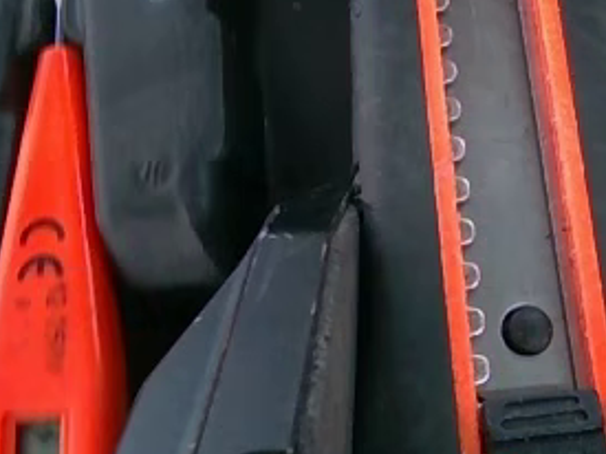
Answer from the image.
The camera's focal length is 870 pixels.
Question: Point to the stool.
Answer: There isn't a stool in this view.

